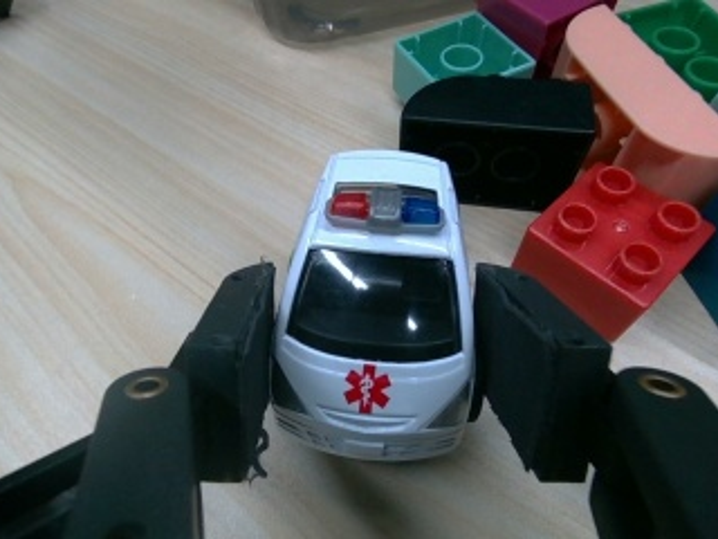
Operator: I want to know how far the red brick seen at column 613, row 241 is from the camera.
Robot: 4.7 inches
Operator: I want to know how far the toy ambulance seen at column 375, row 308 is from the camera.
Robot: 3.2 inches
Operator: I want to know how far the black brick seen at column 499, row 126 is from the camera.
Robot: 4.9 inches
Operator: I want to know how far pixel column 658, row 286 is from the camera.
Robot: 4.4 inches
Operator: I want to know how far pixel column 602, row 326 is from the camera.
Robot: 4.9 inches
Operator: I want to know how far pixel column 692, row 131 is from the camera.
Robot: 4.7 inches
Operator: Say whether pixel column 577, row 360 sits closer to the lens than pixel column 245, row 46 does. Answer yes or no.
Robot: yes
